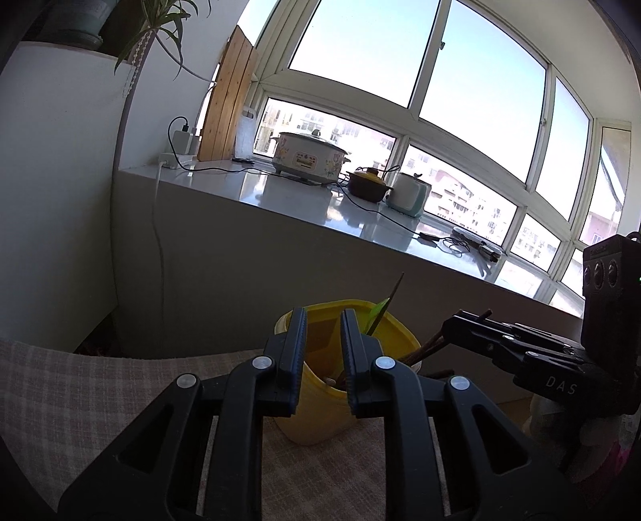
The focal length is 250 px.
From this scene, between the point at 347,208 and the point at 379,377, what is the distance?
0.53 meters

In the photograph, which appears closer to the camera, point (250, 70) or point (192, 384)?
point (192, 384)

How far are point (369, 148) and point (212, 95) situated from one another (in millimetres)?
720

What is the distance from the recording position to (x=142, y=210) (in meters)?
0.35

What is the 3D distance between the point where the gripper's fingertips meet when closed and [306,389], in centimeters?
8.4

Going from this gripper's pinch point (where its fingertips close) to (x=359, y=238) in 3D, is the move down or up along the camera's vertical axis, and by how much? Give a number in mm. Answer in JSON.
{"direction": "up", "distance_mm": 58}

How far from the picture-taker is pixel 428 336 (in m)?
0.44

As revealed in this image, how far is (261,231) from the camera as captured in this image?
1.197 ft

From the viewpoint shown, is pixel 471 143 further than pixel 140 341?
Yes

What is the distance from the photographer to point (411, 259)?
1.259 ft

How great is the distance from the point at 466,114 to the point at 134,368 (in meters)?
1.44

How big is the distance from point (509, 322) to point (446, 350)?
0.19 m

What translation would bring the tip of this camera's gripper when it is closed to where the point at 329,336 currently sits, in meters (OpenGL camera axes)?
(0.011, -0.064, -0.157)

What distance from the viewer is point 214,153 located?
0.69 m

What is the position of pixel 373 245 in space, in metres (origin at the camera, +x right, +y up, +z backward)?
(0.083, 0.013, -0.375)

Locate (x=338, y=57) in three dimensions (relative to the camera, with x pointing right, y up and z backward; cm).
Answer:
(8.3, 87.0, -83.6)

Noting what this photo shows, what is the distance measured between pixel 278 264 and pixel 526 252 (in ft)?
5.34

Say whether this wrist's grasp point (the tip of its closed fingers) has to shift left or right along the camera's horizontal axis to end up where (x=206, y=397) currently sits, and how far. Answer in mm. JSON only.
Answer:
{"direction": "left", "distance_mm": 34}

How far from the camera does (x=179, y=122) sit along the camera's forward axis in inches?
17.55

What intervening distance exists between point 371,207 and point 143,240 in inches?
24.65

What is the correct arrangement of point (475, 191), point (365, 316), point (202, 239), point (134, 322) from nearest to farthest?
1. point (365, 316)
2. point (202, 239)
3. point (134, 322)
4. point (475, 191)

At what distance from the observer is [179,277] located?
15.46 inches

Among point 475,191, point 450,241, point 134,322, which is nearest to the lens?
point 134,322

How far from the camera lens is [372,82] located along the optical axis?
0.89m

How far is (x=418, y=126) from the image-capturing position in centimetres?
94.0

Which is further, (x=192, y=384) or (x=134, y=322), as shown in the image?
(x=134, y=322)

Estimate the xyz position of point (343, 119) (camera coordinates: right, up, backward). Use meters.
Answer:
(0.102, 0.595, -0.976)
